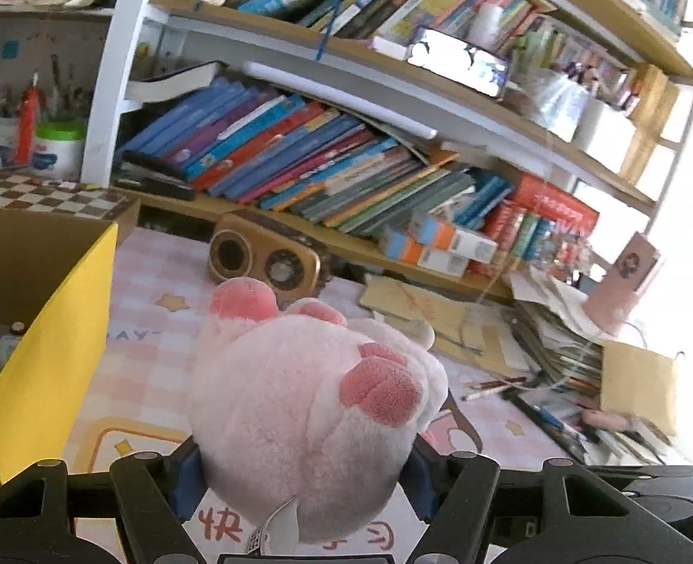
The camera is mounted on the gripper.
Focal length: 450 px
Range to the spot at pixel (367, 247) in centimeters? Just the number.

71.5

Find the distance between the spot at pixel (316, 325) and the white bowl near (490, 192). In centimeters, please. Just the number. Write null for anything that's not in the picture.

null

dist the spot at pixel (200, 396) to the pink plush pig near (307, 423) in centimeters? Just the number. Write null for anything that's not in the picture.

3.0

